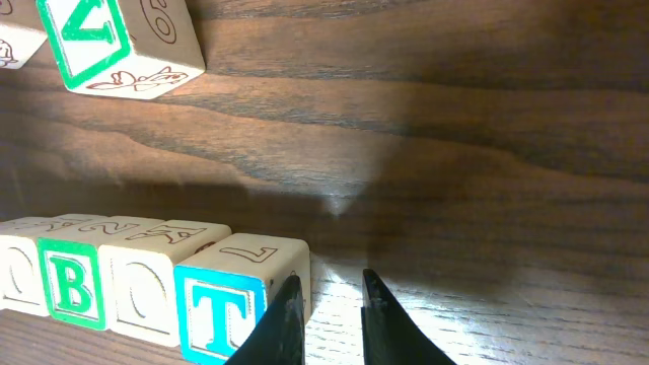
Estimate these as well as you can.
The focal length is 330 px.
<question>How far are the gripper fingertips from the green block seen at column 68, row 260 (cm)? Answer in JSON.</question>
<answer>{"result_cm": 8.5}</answer>
